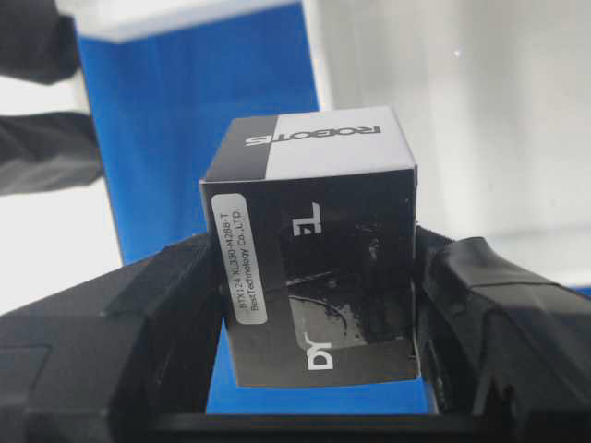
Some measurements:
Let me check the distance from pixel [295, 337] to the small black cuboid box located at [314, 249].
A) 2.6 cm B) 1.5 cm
A
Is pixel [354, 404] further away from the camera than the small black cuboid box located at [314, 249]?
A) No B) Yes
B
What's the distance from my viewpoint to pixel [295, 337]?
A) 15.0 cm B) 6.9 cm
A
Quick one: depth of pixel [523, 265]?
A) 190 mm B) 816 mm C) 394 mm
C
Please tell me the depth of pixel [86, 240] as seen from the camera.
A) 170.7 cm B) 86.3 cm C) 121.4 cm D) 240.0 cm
C
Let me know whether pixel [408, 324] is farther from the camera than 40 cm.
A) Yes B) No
B
